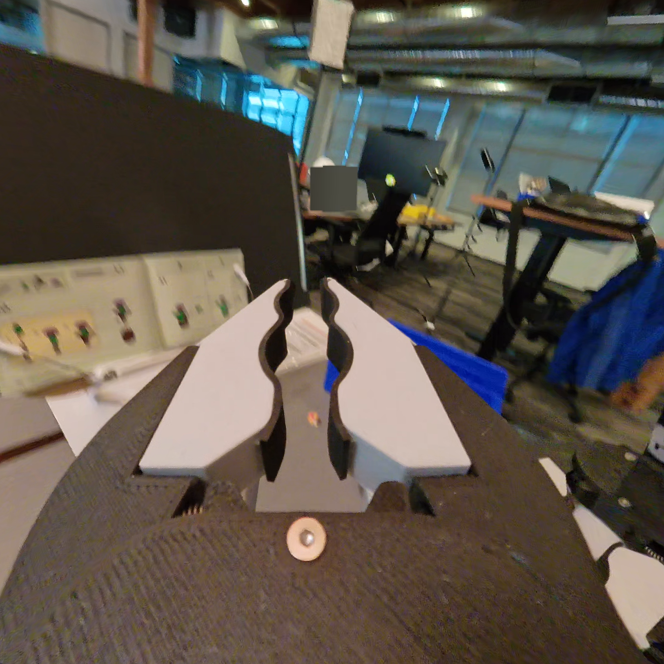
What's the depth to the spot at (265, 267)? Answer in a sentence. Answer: The camera sees the spot at (265, 267) at a depth of 1.6 feet.
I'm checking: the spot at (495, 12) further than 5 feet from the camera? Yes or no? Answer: Yes
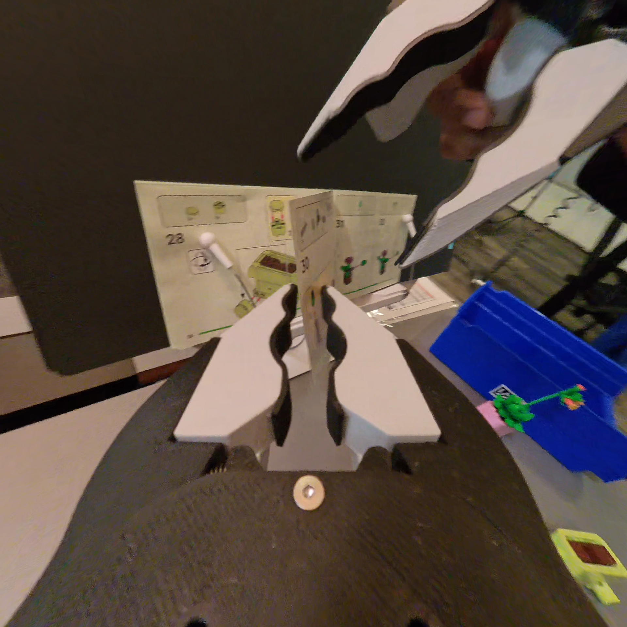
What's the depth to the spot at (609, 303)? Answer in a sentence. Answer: The camera sees the spot at (609, 303) at a depth of 5.1 feet.
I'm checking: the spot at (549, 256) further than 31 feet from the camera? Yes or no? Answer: No
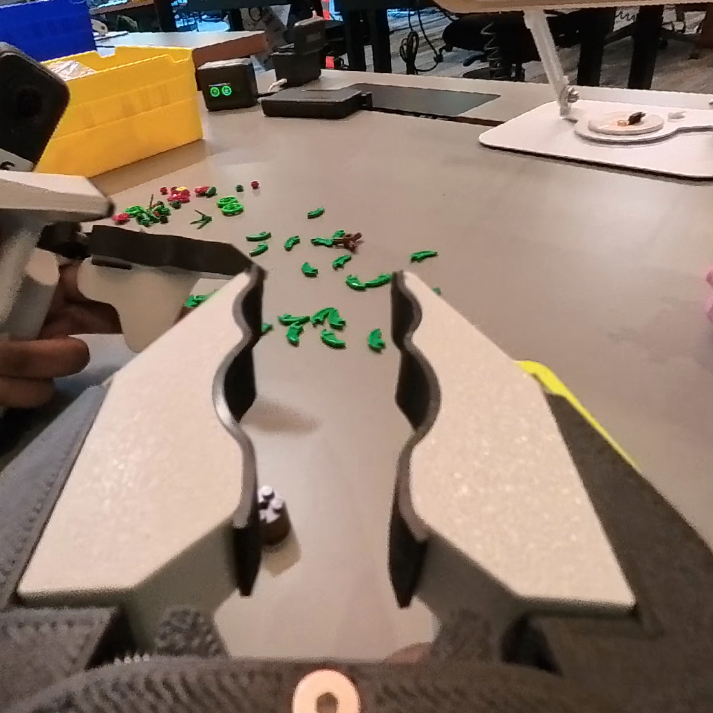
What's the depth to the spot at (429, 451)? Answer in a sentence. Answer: The camera sees the spot at (429, 451) at a depth of 0.3 feet.
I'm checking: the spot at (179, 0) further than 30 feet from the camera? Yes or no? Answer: No
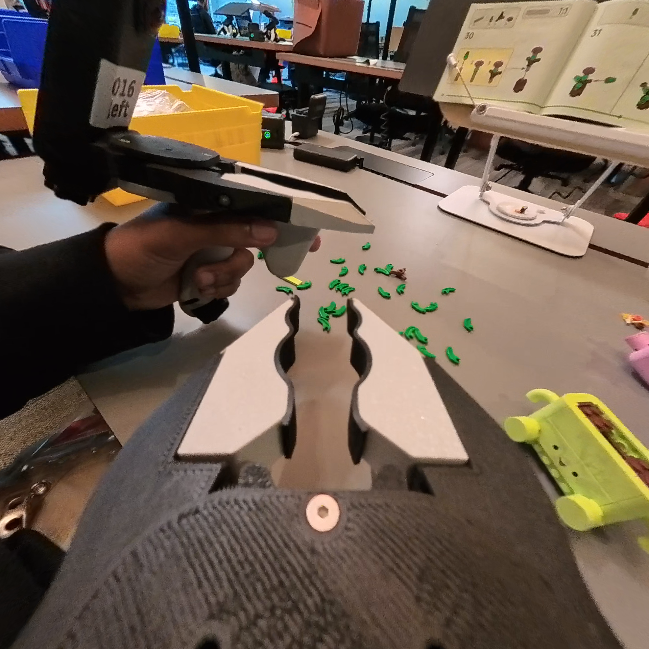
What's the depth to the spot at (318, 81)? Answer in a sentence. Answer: The camera sees the spot at (318, 81) at a depth of 6.3 feet.
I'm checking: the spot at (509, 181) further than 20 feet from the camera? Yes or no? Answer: No
